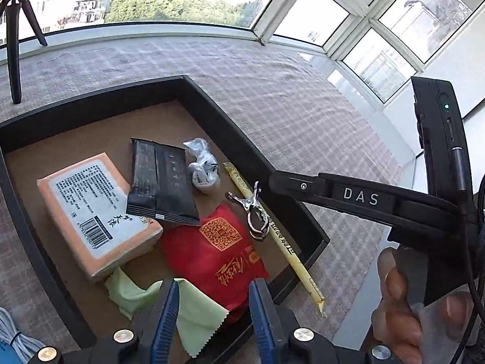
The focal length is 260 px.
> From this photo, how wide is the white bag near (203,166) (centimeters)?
It's about 3.8 cm across.
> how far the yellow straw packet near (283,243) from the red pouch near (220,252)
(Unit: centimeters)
Around 10.1 cm, point to point.
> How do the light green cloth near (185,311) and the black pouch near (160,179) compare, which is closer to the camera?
The light green cloth is nearer.
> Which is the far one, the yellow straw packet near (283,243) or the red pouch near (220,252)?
the yellow straw packet
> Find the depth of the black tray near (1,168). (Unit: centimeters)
19.9 cm, roughly.
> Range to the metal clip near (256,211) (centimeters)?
Close to 33.9 cm.
